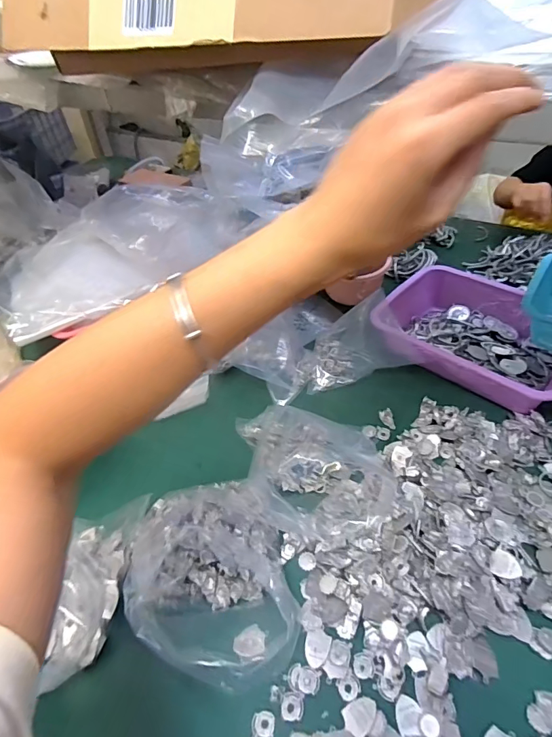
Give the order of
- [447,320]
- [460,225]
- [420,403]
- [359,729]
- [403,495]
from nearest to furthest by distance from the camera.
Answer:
[359,729], [403,495], [420,403], [447,320], [460,225]

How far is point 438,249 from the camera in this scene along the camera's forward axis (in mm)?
1012

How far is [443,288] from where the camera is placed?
836mm

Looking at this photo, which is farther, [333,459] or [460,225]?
[460,225]

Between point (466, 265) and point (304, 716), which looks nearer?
point (304, 716)

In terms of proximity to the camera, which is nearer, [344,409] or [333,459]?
[333,459]

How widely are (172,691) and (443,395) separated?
50.2cm

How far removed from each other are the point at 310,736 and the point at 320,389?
424 millimetres

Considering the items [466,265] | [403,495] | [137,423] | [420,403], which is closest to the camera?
[137,423]

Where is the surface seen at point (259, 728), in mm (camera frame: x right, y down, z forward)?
(-14, 326, 435)

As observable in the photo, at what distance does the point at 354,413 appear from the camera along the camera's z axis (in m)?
0.690

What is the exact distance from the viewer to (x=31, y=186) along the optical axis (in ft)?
3.301

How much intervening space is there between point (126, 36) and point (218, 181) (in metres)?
0.536

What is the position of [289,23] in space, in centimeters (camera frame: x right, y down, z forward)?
(1.0, -24.2, 28.6)

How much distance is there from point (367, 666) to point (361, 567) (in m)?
0.088

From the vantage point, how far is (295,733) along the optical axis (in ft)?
1.411

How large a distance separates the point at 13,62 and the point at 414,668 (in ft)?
2.515

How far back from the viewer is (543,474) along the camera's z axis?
1.877 ft

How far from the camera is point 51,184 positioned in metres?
1.201

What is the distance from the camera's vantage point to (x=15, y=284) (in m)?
0.895

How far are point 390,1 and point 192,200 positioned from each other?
67.6cm

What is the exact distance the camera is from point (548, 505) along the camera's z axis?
54.1cm

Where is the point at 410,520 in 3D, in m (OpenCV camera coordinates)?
(0.158, 0.175, 0.529)
